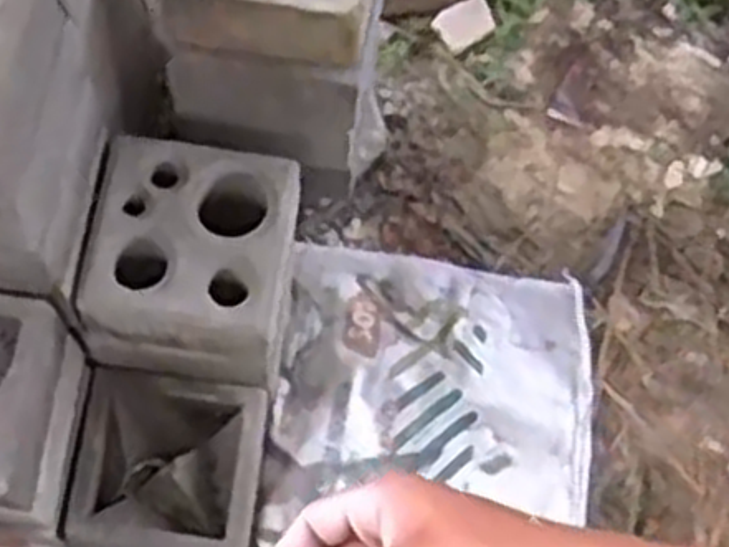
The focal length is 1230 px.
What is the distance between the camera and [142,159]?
128.6 cm

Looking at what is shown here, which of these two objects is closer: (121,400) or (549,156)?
(121,400)

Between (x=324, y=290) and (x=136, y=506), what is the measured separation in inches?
14.32

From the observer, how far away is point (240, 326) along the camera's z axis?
1225mm

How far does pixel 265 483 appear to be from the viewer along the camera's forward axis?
1433mm

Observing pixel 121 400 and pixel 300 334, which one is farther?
pixel 300 334

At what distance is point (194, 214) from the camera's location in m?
1.258

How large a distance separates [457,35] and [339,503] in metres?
1.186

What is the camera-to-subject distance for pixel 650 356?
1.517m

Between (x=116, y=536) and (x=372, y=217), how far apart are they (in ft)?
1.691

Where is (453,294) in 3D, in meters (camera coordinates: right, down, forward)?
(0.105, 0.028, 1.532)

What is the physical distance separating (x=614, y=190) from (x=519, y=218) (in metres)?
0.123

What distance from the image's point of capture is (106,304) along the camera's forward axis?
124.4 cm

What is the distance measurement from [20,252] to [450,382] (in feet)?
1.932

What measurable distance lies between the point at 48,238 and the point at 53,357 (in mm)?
129

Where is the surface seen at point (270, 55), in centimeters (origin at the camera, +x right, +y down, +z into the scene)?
(-9.6, -21.5, 122.6)

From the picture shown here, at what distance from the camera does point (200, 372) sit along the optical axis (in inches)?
52.95

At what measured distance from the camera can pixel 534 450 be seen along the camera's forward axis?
1471mm

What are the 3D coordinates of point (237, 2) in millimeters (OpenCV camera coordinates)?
(-123, -256, 1172)

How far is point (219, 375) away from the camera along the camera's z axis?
1.354 m
